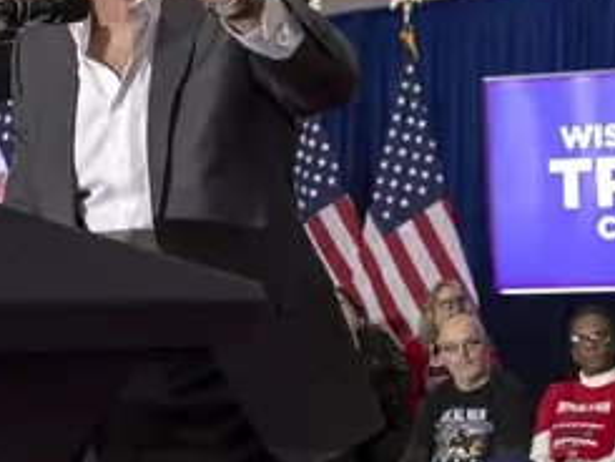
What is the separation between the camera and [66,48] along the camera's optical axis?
2049 millimetres

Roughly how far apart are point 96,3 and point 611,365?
468 centimetres

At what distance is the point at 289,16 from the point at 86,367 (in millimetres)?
409

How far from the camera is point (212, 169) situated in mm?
1951

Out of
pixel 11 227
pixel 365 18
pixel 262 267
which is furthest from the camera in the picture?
pixel 365 18

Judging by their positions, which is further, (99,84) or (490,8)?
(490,8)

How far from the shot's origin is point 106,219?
2.00 meters

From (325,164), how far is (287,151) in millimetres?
7047

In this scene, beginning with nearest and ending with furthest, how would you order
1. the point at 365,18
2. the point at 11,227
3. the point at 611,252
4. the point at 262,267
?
the point at 11,227
the point at 262,267
the point at 611,252
the point at 365,18

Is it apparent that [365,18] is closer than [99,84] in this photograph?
No

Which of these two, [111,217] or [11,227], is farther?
[111,217]

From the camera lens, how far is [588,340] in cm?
648

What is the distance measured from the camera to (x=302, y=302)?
2002mm

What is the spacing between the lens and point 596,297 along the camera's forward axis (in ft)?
28.2

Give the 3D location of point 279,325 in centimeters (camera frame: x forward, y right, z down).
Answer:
(198, -3, 10)

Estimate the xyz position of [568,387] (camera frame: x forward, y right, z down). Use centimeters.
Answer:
(654, 91, 55)

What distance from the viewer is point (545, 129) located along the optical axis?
8.08 m

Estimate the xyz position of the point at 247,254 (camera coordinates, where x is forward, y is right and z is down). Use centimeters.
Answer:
(197, -6, 3)

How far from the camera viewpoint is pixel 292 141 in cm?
206

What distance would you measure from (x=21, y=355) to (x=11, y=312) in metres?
0.14

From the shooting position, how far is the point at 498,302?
9021 millimetres

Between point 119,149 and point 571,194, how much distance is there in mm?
6198

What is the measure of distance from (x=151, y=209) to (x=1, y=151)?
338 inches
